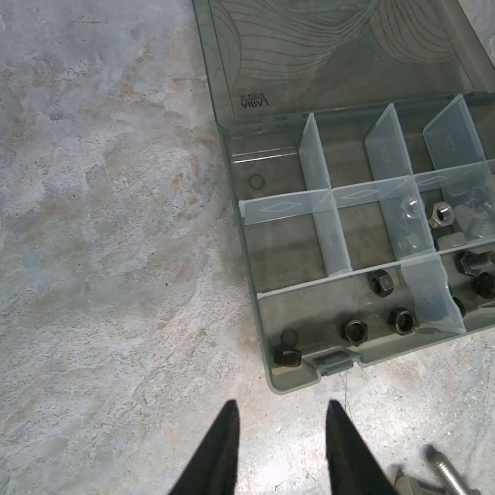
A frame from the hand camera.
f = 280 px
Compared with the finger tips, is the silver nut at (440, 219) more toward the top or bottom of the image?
top
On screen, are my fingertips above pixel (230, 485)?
yes
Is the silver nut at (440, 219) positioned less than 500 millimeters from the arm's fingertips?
yes
